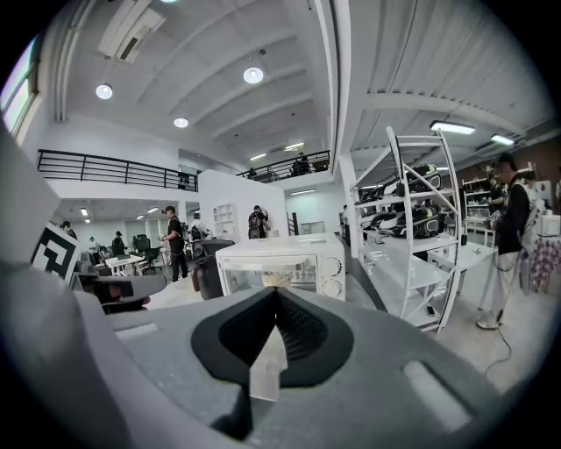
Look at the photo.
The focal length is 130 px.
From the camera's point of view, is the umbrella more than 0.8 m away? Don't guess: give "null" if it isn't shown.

null

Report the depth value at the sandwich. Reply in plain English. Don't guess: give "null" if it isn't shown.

null

Depth check: which is nearer the camera, the spot at (253, 206) or the oven? Reply in plain English. Don't guess: give "null" if it isn't shown.

Closer: the oven

